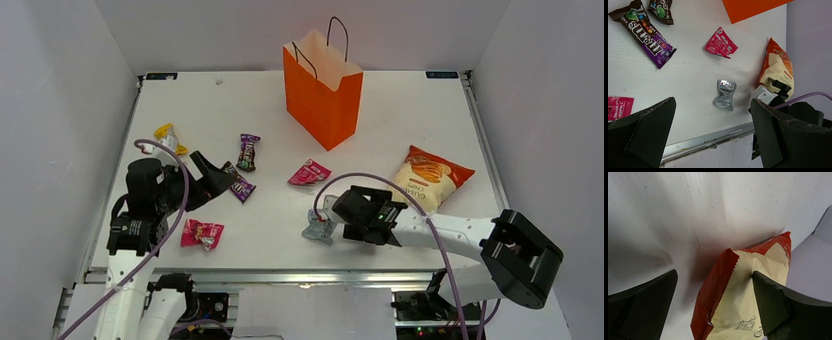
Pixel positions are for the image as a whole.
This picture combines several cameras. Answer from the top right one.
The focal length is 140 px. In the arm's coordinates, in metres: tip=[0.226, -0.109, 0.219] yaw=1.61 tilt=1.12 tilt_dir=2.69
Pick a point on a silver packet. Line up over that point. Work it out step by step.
Silver packet: pixel (726, 94)
Where the gripper would land: (649, 94)
Gap right in the picture ~ 0.219 m
Gap up in the picture ~ -0.004 m
Picture right, in the arm's axes = (cos(yaw), sin(yaw)) = (cos(1.61), sin(1.61)) = (-0.039, 0.999)
Picture up, in the arm's axes = (-sin(yaw), cos(yaw)) = (-0.999, -0.039)
Move = gap right * picture right + gap up * picture up = 0.219 * (-0.039, 0.999) + (-0.004) * (-0.999, -0.039) = (-0.005, 0.219) m
Target = tip + move = (0.226, -0.109) + (-0.005, 0.219) = (0.221, 0.110) m
Length of the move = sqrt((-0.005)**2 + 0.219**2) = 0.219 m
Lined up to begin with (within 0.02 m)? 0.219 >= 0.02, so no
